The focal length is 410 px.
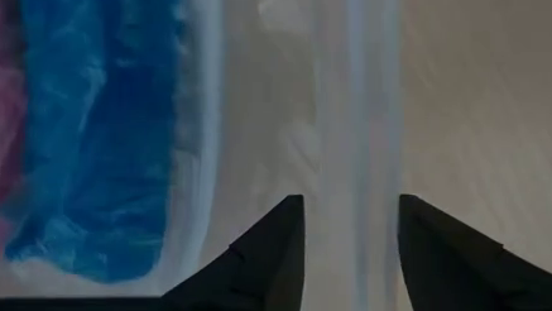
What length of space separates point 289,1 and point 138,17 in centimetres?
4.9

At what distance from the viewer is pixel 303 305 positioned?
0.603 ft

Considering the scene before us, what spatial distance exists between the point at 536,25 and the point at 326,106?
72 millimetres

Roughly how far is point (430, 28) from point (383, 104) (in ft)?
0.097

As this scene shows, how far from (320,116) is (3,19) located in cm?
10.5

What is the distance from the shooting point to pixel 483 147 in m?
0.139

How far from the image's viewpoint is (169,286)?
193 mm

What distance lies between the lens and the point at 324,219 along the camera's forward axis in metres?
0.164

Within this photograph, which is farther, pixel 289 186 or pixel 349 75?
pixel 289 186

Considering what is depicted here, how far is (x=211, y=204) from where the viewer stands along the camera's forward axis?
0.174 m

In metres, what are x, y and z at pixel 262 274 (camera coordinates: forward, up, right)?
(0.064, -0.018, -0.002)

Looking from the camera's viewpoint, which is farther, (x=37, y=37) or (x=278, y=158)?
(x=278, y=158)

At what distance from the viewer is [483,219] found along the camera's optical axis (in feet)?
0.489

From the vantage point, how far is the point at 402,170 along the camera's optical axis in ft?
0.489

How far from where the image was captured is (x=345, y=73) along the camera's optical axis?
14.1 cm

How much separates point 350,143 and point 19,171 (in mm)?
112

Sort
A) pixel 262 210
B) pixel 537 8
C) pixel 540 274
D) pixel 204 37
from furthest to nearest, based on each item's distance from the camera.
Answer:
pixel 262 210, pixel 204 37, pixel 537 8, pixel 540 274

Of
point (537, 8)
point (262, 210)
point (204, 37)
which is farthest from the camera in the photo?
point (262, 210)

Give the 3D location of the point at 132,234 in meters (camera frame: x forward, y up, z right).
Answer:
(0.146, -0.027, -0.049)

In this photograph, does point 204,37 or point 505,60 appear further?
point 204,37

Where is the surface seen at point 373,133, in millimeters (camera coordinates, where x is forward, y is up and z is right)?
(146, 8, 36)

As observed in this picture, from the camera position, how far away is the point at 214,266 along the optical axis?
6.8cm

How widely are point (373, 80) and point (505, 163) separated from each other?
0.056 metres
